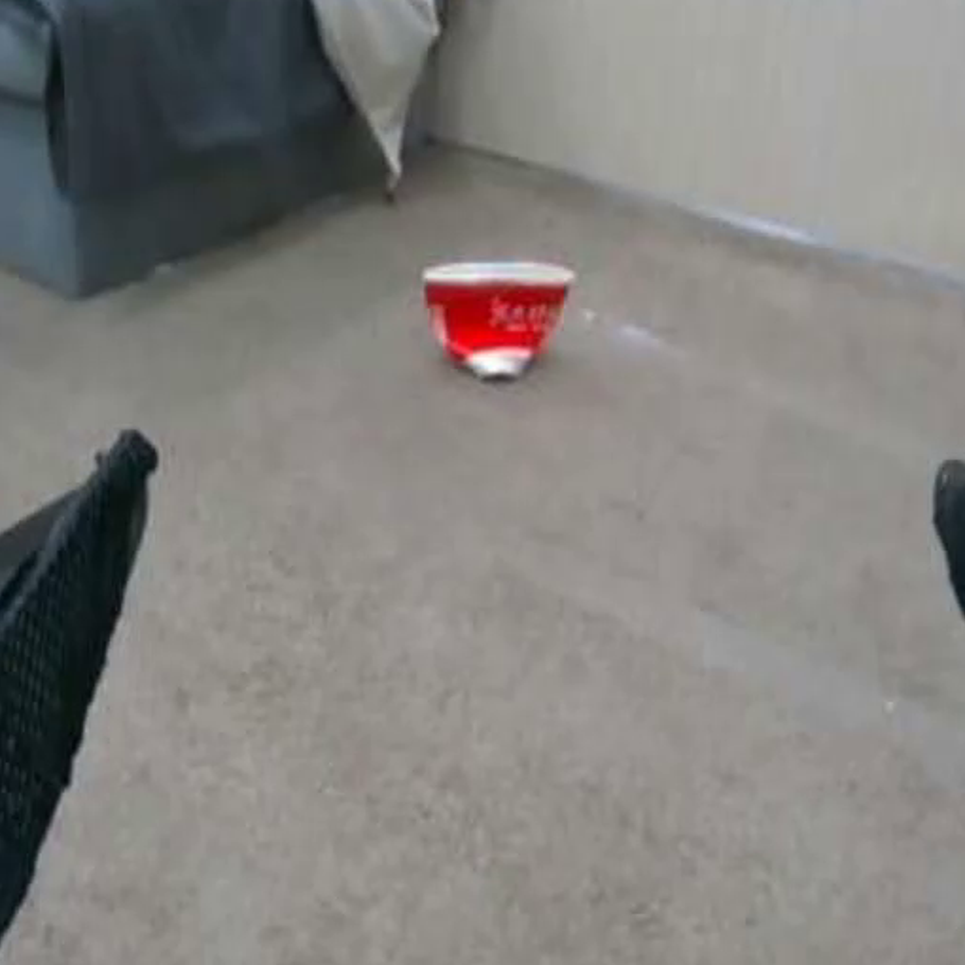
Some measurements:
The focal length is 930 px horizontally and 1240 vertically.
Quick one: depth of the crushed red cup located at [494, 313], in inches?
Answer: 37.0in
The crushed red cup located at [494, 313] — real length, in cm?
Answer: 12.8cm
